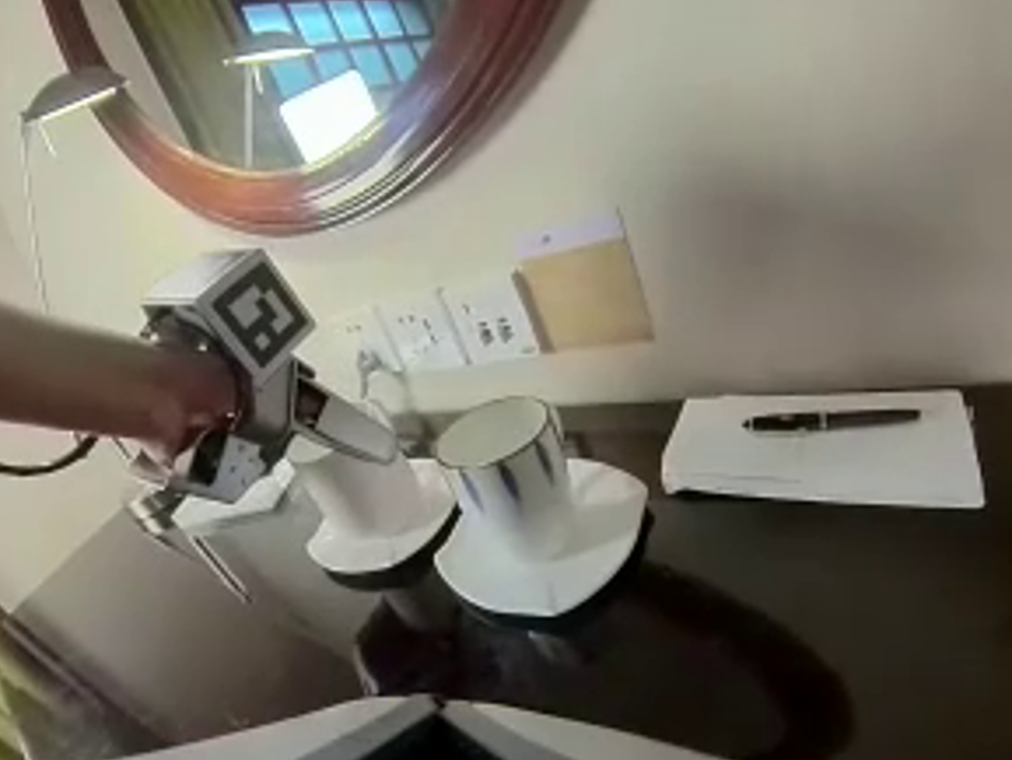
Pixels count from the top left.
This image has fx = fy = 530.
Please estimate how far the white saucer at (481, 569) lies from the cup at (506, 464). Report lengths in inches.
4.2 in
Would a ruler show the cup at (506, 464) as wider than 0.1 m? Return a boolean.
False
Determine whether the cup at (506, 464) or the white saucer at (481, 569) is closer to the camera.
The cup
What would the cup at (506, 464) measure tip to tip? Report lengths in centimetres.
10.0 cm
